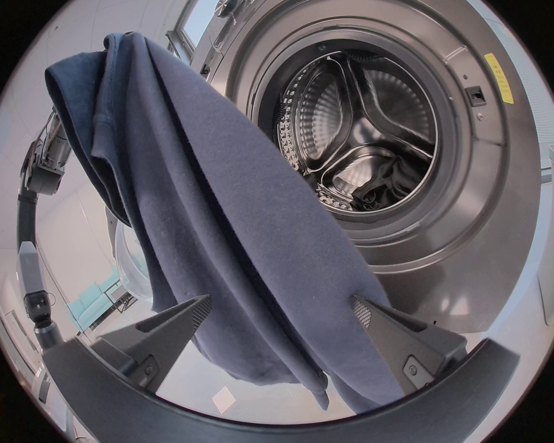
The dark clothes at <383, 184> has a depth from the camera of 256 millimeters.
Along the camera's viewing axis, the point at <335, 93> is 339 millimeters out.
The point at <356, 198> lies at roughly 303 millimeters from the camera.
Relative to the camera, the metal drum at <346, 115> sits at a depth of 353 millimeters.
